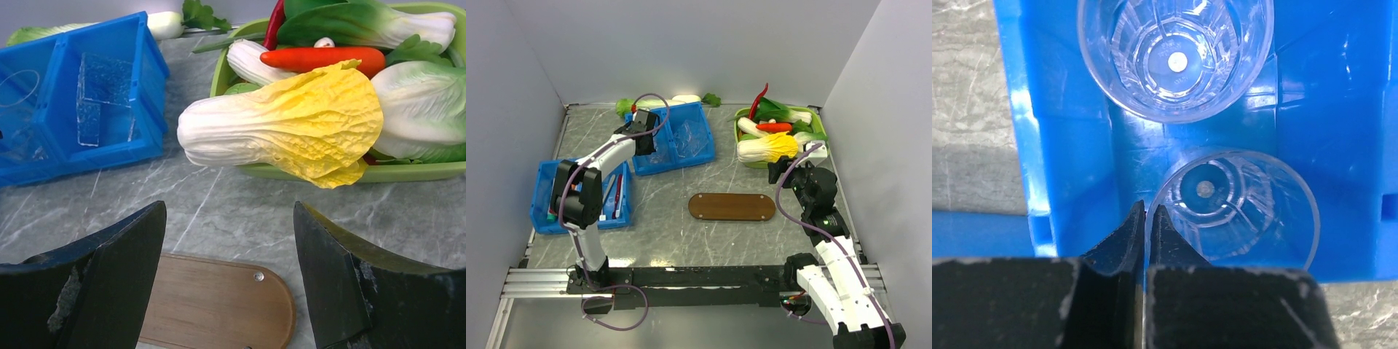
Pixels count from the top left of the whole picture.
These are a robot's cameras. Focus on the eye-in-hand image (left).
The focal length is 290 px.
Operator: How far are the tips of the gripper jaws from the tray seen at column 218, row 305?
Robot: The fingertips are 8.7 in from the tray seen at column 218, row 305.
